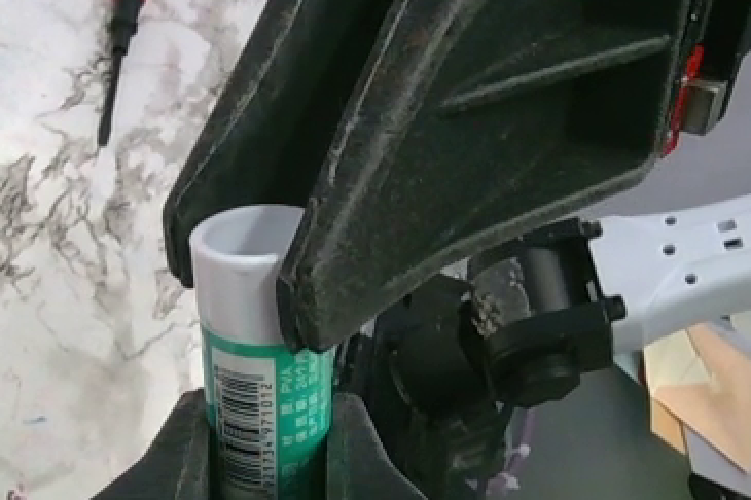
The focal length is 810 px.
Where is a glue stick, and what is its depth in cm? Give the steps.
Pixel: (270, 394)
Edges: (213, 431), (328, 421)
Size in the image = sqrt((328 - 213)^2 + (431 - 421)^2) = 115 px
True size ≈ 1.7 cm
Depth = focal length * true size / size in the image = 810 * 1.7 / 115 = 12.0 cm
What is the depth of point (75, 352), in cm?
37.1
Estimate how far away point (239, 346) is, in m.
0.109
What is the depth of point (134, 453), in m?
0.372
